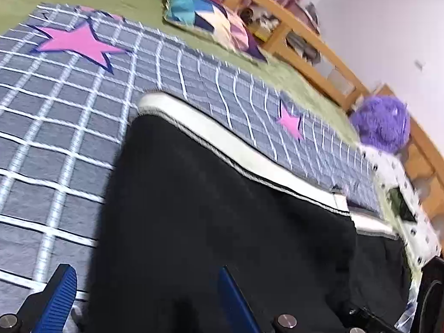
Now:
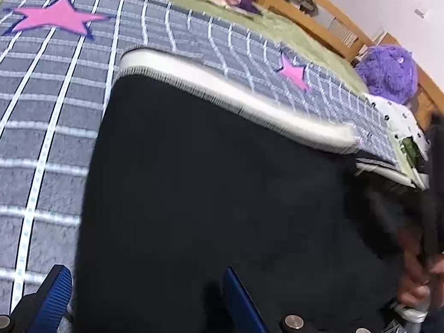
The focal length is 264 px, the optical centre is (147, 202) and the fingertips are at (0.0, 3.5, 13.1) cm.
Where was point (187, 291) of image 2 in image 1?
[186, 313]
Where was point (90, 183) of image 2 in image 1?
[106, 211]
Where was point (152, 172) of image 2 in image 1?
[163, 209]
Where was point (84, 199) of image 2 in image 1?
[100, 225]
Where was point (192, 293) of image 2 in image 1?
[190, 315]
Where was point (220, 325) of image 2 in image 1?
out of view
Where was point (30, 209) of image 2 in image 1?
[50, 227]
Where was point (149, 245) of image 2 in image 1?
[157, 271]
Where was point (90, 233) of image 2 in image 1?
[104, 254]
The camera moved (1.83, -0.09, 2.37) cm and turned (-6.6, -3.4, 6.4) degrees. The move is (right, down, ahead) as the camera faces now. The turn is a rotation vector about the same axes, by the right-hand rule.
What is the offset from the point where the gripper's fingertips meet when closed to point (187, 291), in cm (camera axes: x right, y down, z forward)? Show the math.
In image 1: (186, 313)
Lens distortion: too large to triangulate
Depth ~ 13.4 cm
Right of the camera ~ 2.1 cm
Down from the camera ~ 4.8 cm
Offset = (right, down, depth) - fingertips = (2.1, 4.8, 13.4) - (0.0, 3.5, 13.1) = (2.1, 1.3, 0.3) cm
Between the fingers? maybe
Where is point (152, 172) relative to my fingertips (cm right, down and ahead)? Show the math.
In image 1: (163, 209)
Lens distortion: small
Without the rotation = (163, 209) rotated by (6.6, 3.4, -6.4) degrees = (178, 176)
Shift in x = 178 - 152 = 26 px
Pixels from centre = 178 - 147 = 31 px
Depth = (focal length * move right - pixels from centre * move ahead) / shift = (264 * 1.83 - 31 * 2.37) / 26 = (483.12 - 73.47) / 26 = 409.65 / 26 = 15.8 cm
Right of the camera = (x - centre x) * depth / focal length = (152 - 147) * 15.8 / 264 = 0.3 cm
Down from the camera = (y - centre y) * depth / focal length = (172 - 202) * 15.8 / 264 = -1.8 cm
Offset = (right, down, depth) - fingertips = (0.3, -1.8, 15.8) - (0.0, 3.5, 13.1) = (0.3, -5.3, 2.7) cm
Between the fingers? no
